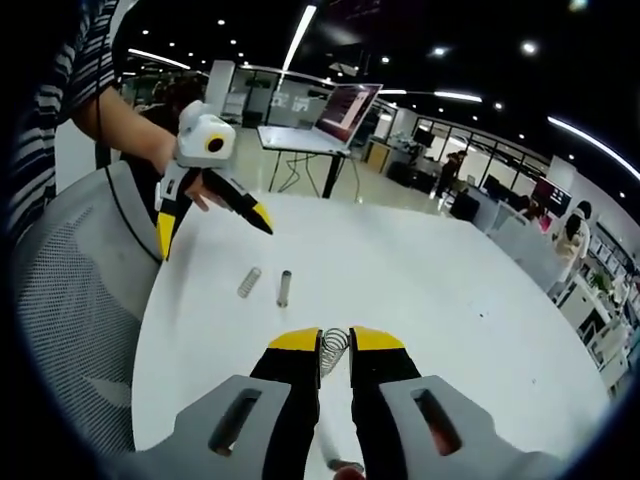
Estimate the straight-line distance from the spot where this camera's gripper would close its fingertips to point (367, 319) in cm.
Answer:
18.8

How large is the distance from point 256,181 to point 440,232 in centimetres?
236.2

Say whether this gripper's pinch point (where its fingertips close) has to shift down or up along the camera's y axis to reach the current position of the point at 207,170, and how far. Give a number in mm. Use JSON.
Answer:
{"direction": "up", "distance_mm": 156}

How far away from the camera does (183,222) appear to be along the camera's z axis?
1.218 feet

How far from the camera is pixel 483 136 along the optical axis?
377.3 centimetres

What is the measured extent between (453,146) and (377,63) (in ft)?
9.372

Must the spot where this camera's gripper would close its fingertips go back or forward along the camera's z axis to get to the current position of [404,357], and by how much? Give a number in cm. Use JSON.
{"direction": "back", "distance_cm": 5.2}

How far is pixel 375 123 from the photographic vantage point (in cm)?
495.8

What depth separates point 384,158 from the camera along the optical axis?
4361 millimetres

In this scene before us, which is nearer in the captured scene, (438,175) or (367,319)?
(367,319)

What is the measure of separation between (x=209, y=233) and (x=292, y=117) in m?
5.344

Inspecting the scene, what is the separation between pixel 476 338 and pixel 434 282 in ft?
0.531

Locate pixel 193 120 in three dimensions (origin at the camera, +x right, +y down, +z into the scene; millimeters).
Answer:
(-162, -142, 189)

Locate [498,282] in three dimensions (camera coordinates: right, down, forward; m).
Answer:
(0.537, 0.139, 0.499)

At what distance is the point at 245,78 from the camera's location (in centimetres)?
392.5

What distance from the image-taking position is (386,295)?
13.83 inches

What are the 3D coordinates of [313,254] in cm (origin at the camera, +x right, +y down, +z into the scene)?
(-2.7, 3.1, 40.1)

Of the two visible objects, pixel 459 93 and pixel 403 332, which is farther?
pixel 459 93

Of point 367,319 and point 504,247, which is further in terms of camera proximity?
point 504,247

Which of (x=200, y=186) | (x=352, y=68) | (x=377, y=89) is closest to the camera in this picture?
(x=200, y=186)

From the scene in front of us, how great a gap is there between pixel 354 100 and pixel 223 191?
22.69 inches

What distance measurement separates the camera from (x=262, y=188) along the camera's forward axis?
240.2 centimetres

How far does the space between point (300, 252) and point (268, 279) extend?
0.098 metres

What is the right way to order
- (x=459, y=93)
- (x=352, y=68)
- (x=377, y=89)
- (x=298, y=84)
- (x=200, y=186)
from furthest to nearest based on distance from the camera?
(x=298, y=84) → (x=352, y=68) → (x=459, y=93) → (x=377, y=89) → (x=200, y=186)

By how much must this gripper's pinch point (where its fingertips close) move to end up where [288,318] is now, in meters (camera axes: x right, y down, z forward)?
(-0.056, 0.045, 0.139)

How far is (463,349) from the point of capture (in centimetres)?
26.8

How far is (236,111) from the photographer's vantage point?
14.118 feet
